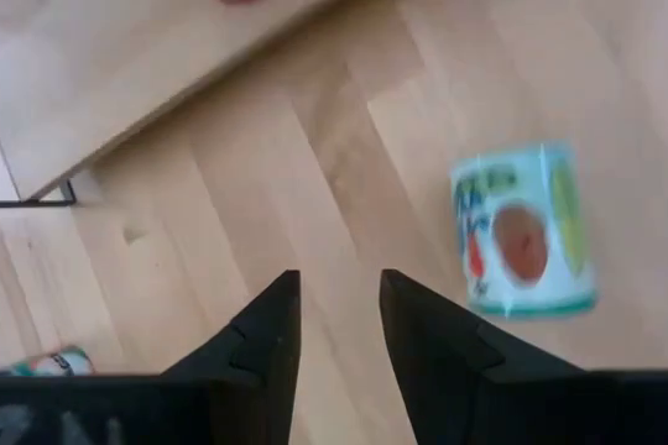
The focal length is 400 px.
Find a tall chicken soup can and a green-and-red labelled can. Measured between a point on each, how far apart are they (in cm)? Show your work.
Tall chicken soup can: at (523, 247), depth ≈ 19.8 cm
Green-and-red labelled can: at (64, 364), depth ≈ 34.4 cm
Gap across the image ≈ 33.5 cm
Depth gap = 34.4 − 19.8 = 14.6 cm
Straight-line distance = √(gap across the image² + depth gap²) = √(33.5² + 14.6²) = 36.5 cm
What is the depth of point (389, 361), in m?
0.28
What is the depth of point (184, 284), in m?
0.33
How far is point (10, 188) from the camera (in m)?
0.40
